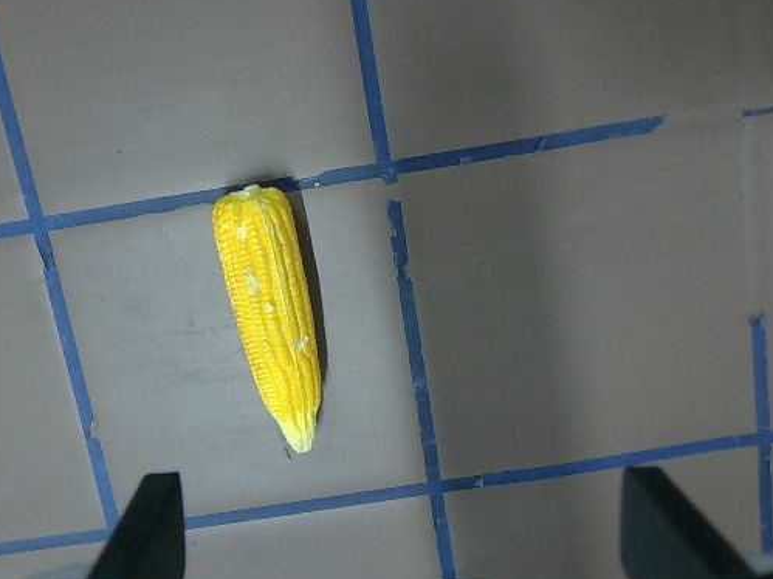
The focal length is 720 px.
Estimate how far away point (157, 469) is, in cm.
53.7
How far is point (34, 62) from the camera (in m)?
0.464
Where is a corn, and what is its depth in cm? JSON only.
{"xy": [251, 219], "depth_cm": 44.4}
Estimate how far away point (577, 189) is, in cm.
48.2
